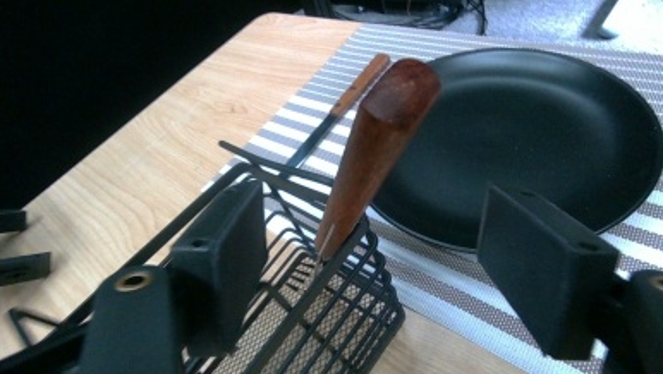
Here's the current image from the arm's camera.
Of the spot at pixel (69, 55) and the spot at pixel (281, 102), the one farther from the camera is the spot at pixel (69, 55).
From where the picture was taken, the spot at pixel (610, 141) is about 10 inches away.
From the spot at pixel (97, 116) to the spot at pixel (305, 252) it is 39 inches.
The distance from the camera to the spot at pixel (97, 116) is 40 inches.
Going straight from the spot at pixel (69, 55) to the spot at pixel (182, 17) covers 14 inches.
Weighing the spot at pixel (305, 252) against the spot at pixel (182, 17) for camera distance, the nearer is the spot at pixel (305, 252).
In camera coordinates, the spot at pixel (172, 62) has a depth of 46 inches.
